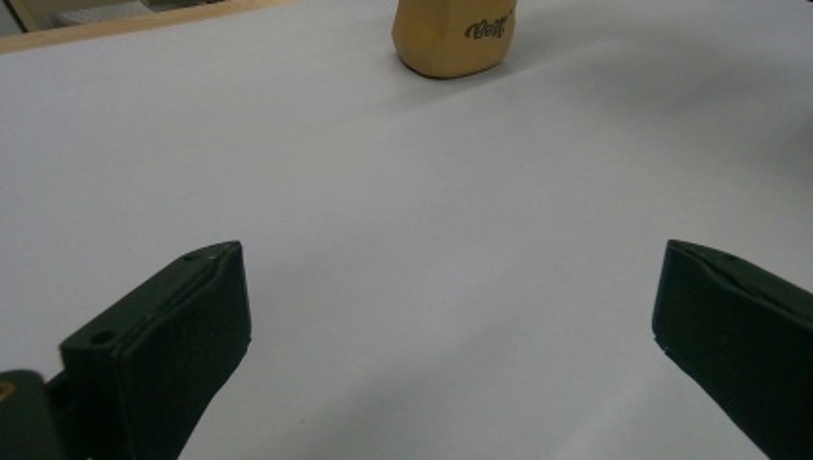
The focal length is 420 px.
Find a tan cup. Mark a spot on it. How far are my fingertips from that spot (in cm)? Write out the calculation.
Where the fingertips would meet: pixel (442, 257), depth: about 11.4 cm
Tan cup: pixel (455, 35), depth: about 26.2 cm
Ahead = object depth - fingertip depth = 26.2 - 11.4 = 14.8 cm
Right of the fingertips: about 2.1 cm
Down from the fingertips: about -13.0 cm
Total distance = sqrt(ahead^2 + right^2 + down^2) = sqrt(14.8^2 + 2.1^2 + (-13.0)^2) = 19.8 cm
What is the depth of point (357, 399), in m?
0.136
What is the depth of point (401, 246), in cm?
18.2
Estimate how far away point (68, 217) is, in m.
0.185
